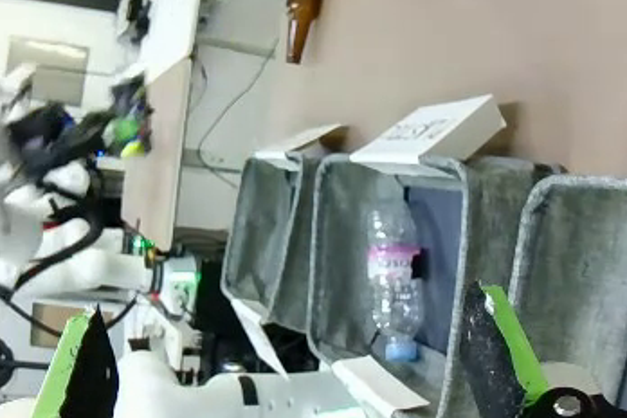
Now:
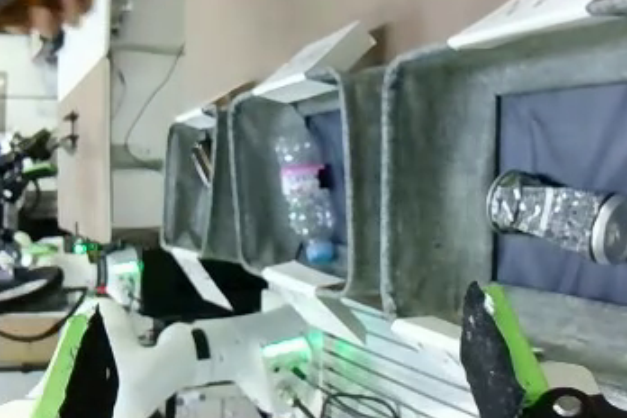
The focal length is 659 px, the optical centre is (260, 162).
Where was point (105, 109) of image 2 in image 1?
[182, 110]
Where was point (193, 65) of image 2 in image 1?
[280, 89]
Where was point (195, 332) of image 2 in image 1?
[243, 378]
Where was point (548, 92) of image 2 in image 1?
out of view
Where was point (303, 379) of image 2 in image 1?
out of view
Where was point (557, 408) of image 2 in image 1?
on the gripper
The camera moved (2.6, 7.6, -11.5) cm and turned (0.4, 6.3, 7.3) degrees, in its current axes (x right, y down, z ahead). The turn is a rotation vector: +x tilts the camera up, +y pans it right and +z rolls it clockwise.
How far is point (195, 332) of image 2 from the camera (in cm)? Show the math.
Same point in image 1: (243, 378)
Lens distortion: too large to triangulate
Estimated depth ≈ 109.2 cm
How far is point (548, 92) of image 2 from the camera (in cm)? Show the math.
Same point in image 1: out of view, so can't triangulate
Estimated depth ≈ 48.5 cm
